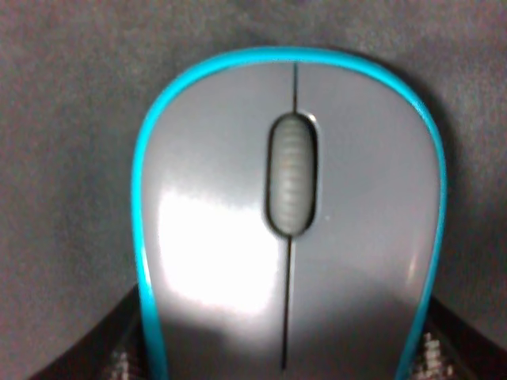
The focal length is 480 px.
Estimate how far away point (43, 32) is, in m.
0.11
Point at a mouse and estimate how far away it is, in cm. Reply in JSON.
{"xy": [289, 189], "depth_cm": 8.9}
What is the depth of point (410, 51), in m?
0.11
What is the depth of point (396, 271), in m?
0.09
